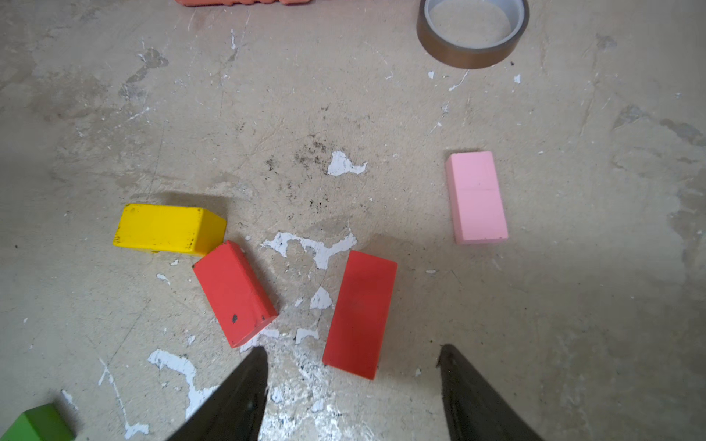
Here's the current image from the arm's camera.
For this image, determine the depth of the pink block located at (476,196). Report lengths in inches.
6.7
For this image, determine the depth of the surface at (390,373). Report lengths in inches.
6.2
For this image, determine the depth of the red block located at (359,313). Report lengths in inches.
5.6
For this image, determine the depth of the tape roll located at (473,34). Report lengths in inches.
8.9
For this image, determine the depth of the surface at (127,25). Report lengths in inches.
10.4
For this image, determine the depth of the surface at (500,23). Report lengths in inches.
8.9
